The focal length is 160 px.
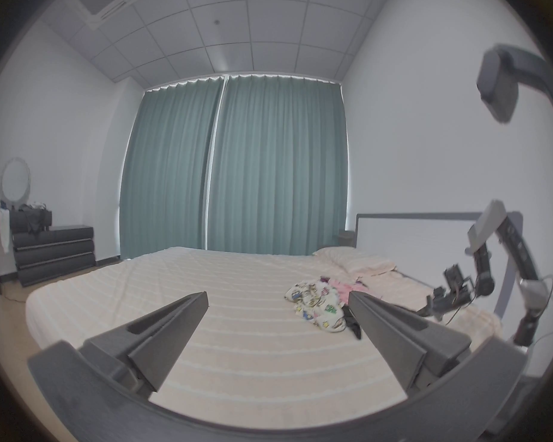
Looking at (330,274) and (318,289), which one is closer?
(318,289)

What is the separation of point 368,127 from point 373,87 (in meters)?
0.444

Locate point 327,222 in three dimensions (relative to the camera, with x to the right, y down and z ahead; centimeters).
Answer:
(65.9, 1.6, 194.0)

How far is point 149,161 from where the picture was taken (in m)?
1.785

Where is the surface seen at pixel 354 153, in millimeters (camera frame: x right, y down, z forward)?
(966, -835, 1711)

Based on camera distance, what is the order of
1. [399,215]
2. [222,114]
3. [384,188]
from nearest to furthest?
[399,215], [384,188], [222,114]

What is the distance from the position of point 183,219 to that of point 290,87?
2.390 m

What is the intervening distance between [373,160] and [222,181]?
67.75 inches

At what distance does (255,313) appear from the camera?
0.568 metres

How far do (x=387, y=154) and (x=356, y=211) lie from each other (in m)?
0.750

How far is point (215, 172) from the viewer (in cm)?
183.7

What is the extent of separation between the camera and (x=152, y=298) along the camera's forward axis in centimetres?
53.4

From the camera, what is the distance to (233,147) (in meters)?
1.834

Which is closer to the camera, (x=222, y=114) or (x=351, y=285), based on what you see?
(x=351, y=285)

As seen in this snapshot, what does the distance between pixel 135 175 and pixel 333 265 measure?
9.283ft

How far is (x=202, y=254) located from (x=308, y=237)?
1241 millimetres

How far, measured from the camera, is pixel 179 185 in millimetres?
1829

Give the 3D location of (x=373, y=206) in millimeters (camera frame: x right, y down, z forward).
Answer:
(936, -137, 1349)

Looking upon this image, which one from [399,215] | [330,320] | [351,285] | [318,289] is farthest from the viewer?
[399,215]

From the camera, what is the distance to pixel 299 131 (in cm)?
185.7

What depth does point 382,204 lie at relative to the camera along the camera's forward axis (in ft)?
3.954

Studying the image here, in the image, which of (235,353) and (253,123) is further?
(253,123)
